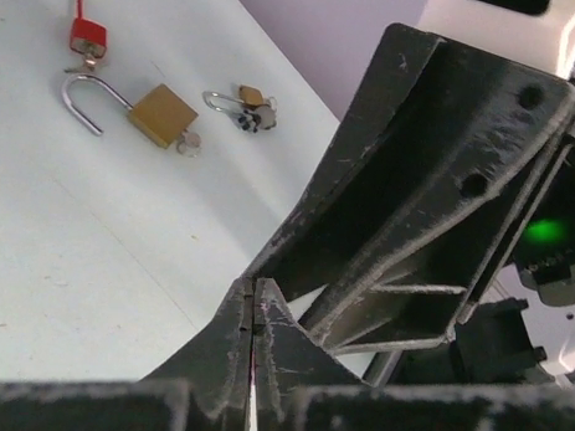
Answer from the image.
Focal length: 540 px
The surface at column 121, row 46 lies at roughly 562 mm from the camera.
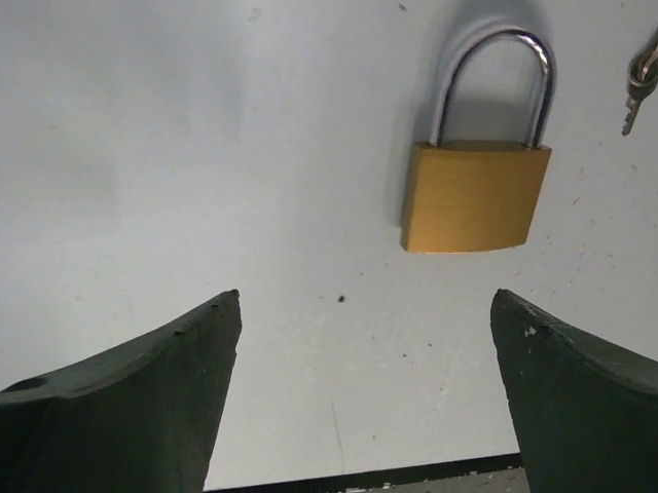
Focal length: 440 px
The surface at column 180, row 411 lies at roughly 105 mm from the camera.
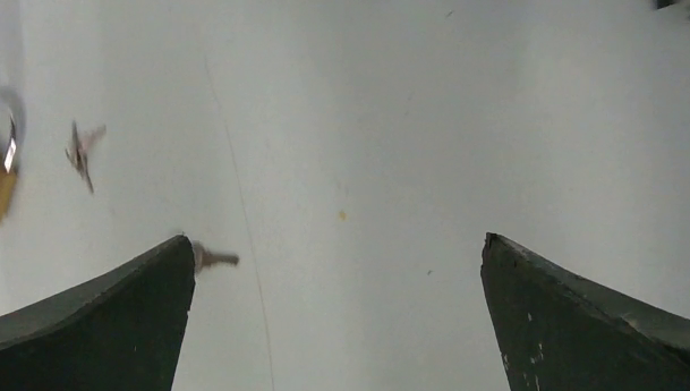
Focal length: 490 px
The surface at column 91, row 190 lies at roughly 365 mm from the camera.
